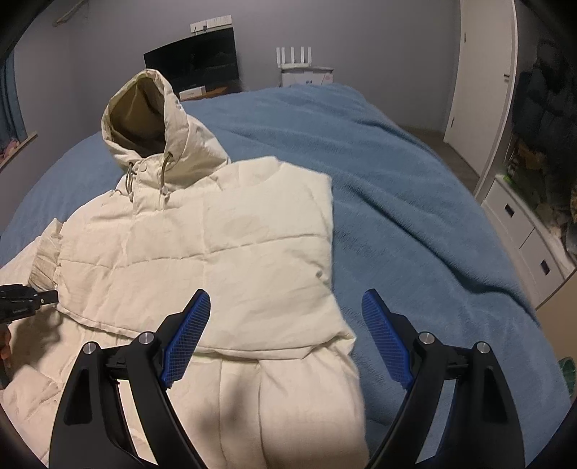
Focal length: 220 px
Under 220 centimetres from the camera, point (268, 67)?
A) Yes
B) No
A)

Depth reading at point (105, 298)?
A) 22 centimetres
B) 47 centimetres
A)

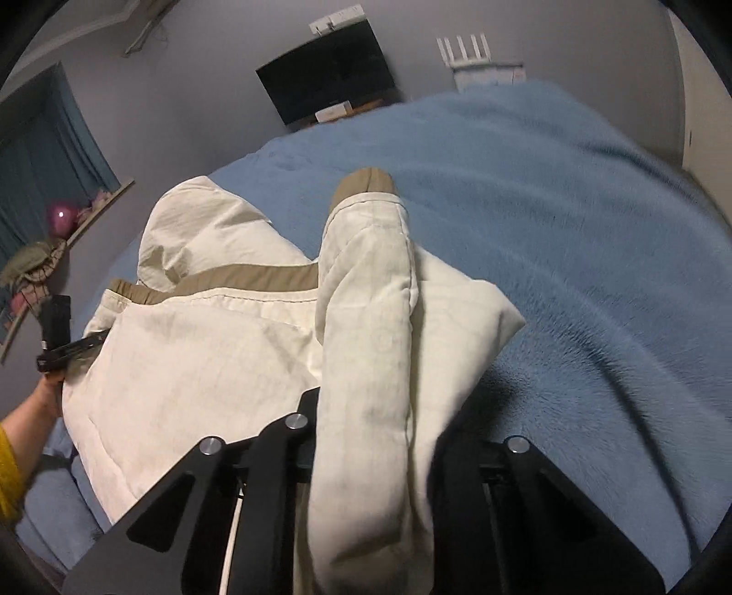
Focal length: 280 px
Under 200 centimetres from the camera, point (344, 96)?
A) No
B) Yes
B)

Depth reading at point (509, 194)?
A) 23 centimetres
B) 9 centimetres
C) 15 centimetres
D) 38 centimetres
A)

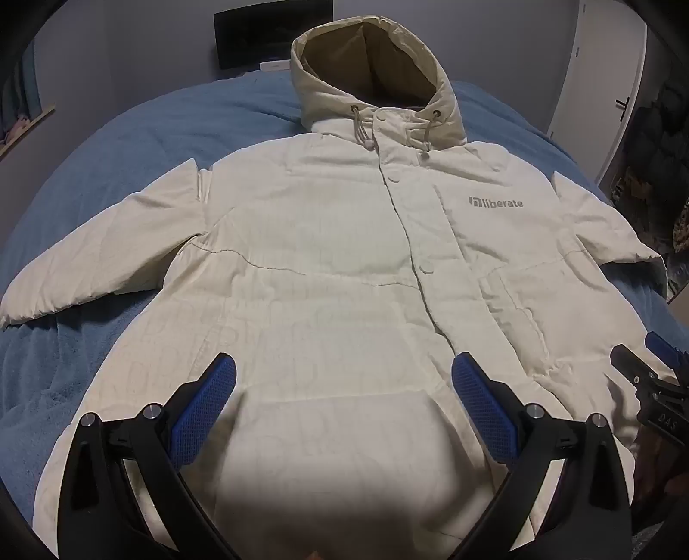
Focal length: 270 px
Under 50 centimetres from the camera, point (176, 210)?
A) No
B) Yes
B)

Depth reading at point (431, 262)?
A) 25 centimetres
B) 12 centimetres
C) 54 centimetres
A)

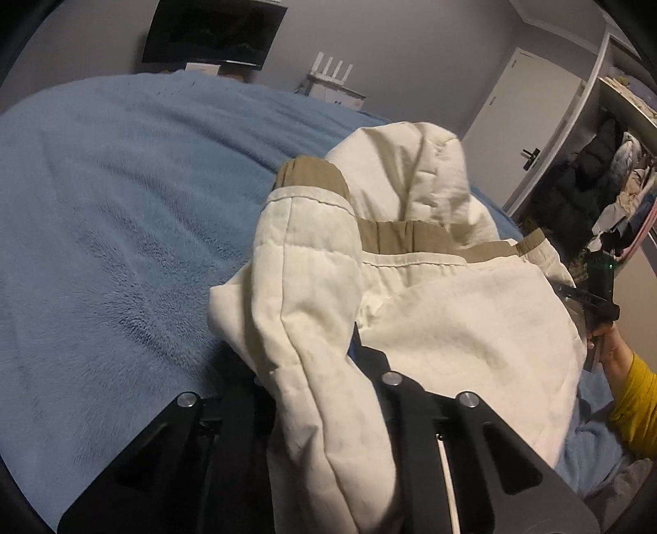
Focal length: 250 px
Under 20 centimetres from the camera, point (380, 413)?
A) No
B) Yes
B)

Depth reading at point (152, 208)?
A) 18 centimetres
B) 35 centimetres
A)

